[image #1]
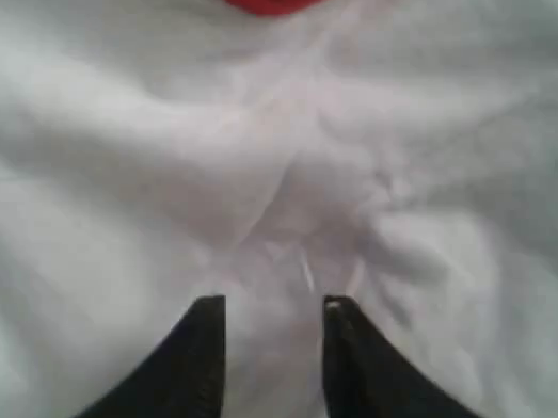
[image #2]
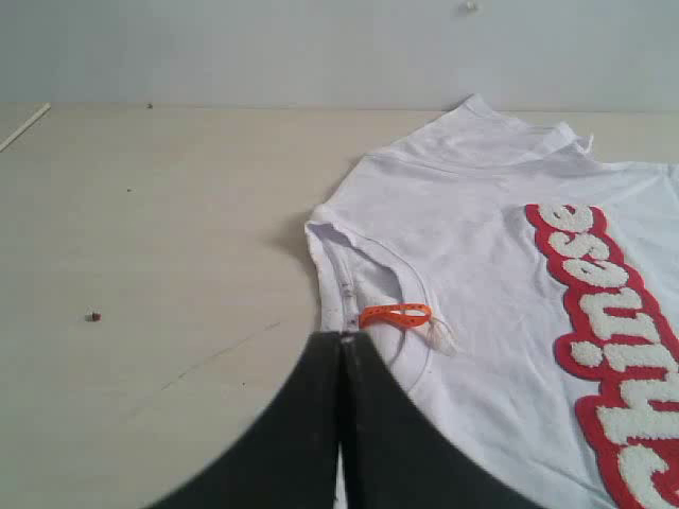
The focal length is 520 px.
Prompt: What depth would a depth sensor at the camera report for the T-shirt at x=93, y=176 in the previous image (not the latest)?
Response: Its depth is about 5.9 inches.

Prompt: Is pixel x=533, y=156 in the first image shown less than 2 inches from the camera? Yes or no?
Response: No

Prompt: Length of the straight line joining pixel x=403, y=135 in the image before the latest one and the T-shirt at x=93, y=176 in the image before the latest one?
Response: About 3.4 inches, straight-line.

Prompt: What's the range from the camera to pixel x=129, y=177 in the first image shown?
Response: The camera is 5.8 inches from pixel x=129, y=177 in the first image shown.

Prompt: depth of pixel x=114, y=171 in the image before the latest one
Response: Roughly 5.8 inches.

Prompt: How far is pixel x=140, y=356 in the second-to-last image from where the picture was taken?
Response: Close to 6.2 inches.

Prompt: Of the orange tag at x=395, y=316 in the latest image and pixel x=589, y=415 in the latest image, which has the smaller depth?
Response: Should be pixel x=589, y=415 in the latest image.

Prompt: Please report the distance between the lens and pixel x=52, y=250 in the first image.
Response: Maybe 6.1 inches.

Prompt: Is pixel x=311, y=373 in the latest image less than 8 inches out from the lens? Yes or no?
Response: Yes

